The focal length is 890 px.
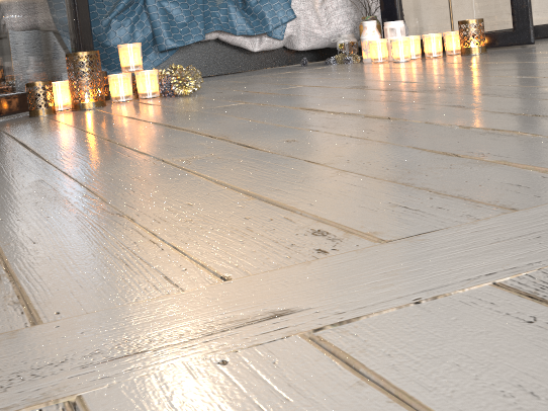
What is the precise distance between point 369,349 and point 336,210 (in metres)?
0.43

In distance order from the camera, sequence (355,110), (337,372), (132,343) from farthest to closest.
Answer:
(355,110) → (132,343) → (337,372)

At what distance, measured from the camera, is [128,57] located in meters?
3.02

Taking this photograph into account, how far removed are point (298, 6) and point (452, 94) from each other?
6.73ft

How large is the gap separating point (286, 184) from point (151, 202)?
0.59ft

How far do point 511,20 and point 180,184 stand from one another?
265 centimetres

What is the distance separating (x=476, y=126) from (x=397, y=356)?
39.5 inches

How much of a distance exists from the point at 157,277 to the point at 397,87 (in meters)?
1.72

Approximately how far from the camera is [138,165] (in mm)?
1550

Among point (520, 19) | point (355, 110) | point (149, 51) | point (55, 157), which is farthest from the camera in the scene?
point (149, 51)

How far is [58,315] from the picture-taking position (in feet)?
2.49

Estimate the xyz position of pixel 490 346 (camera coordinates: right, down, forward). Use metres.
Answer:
(0.14, 0.09, 0.57)

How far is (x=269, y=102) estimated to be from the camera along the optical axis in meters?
2.42

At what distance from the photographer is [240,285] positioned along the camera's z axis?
2.53ft

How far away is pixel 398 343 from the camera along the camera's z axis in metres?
0.60

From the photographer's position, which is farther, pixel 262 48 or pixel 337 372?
pixel 262 48

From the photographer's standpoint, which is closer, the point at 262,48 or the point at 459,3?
the point at 459,3

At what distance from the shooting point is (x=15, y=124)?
269 centimetres

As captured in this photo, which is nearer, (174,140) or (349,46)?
(174,140)

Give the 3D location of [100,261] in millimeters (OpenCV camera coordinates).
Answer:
(-171, 54, 917)

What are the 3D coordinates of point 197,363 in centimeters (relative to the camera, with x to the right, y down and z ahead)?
(-5, 10, 61)

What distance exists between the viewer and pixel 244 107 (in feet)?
7.80

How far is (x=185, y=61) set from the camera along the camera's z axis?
4007 mm
